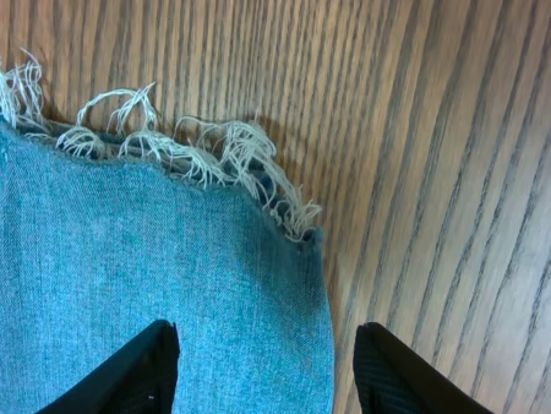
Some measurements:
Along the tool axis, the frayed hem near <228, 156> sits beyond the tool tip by 6.3 centimetres.
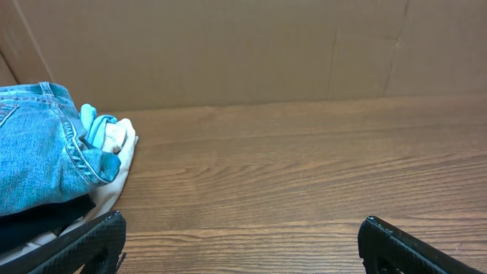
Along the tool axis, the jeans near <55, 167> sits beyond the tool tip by 11.9 centimetres.
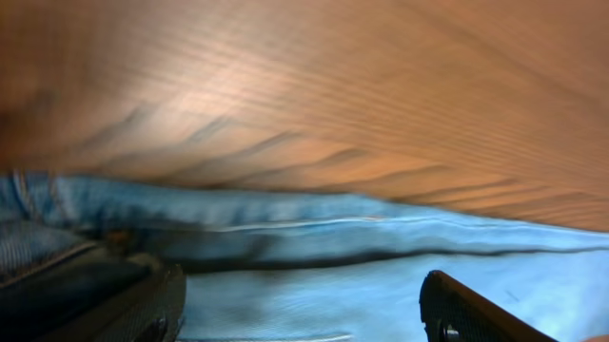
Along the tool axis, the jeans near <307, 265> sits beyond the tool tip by 6.9 centimetres.
